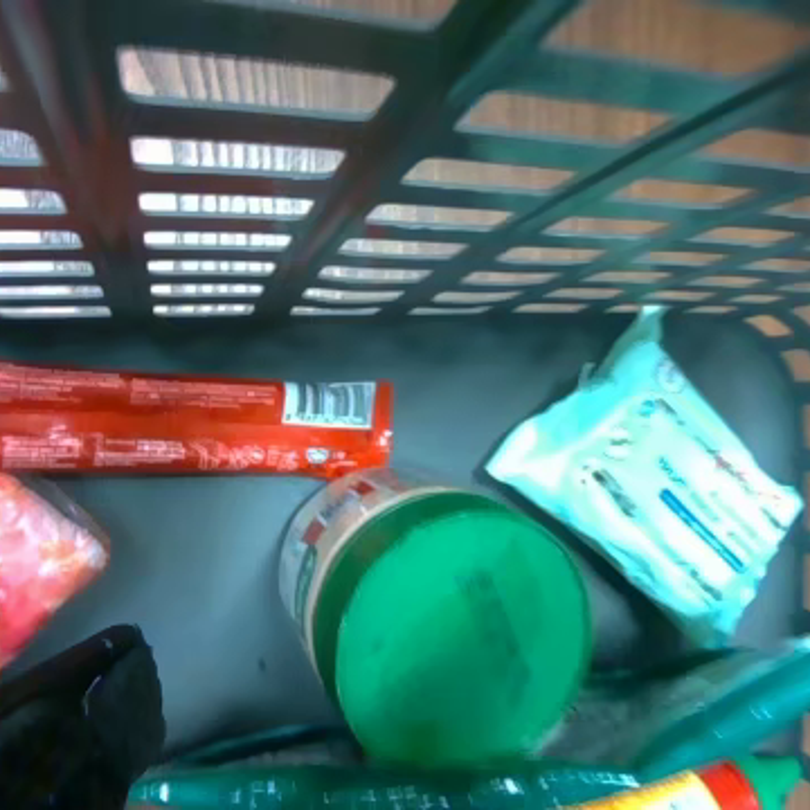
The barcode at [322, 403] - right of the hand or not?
No

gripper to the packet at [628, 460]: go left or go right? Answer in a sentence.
To bring the tool in line with the packet at [628, 460], nudge it right.

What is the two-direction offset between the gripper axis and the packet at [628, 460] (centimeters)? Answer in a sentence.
To line the gripper up with the packet at [628, 460] in its own frame, it should move 4.3 cm right and 5.8 cm down.

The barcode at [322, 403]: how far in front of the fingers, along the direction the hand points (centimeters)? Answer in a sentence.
Looking down the gripper's axis, the fingertips are behind the barcode at [322, 403] by 13.5 cm.

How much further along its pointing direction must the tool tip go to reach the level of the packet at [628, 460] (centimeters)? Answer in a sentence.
Along where the gripper points, the separation between its tips and the packet at [628, 460] is 15.2 cm.

